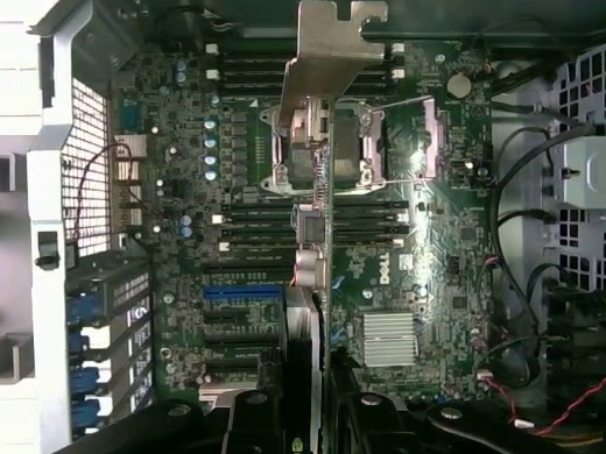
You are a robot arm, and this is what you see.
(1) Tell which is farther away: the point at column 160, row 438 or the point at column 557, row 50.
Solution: Of the point at column 160, row 438 and the point at column 557, row 50, the one with the larger depth is the point at column 557, row 50.
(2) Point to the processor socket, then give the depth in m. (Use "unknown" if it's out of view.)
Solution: column 345, row 149, 0.377 m
